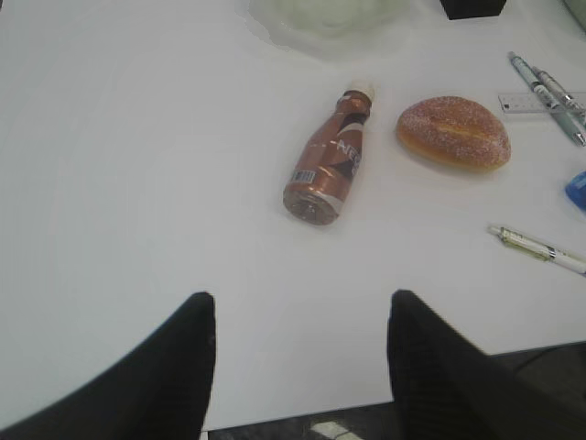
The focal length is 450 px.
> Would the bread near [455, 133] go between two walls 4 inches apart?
Yes
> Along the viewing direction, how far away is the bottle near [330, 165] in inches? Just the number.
16.4
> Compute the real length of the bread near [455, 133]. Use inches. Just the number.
4.5
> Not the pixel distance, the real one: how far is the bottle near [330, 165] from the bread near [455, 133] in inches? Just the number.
5.2
